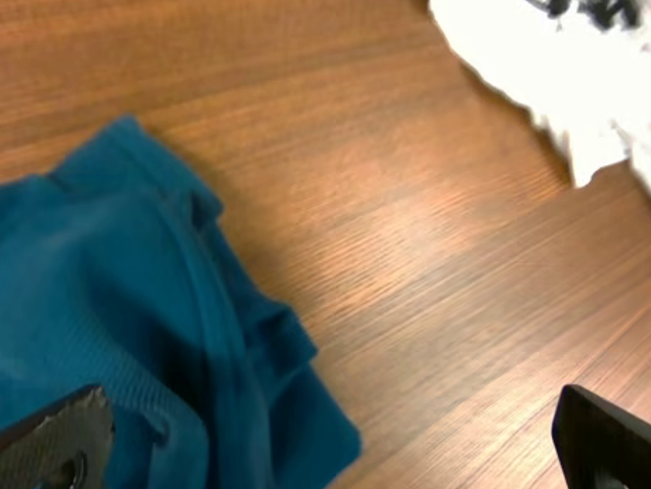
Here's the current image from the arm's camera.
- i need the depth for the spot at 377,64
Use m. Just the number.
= 0.326
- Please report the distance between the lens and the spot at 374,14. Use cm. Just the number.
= 33.6
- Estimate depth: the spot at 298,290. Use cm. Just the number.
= 26.5
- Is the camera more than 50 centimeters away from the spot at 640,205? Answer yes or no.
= No
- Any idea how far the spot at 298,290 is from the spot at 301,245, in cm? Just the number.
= 2.7
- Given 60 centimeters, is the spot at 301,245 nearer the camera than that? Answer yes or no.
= Yes
